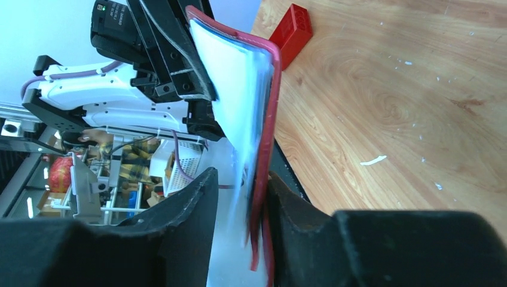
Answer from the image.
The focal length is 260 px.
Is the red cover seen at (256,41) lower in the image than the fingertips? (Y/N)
N.

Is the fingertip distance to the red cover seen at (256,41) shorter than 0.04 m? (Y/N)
N.

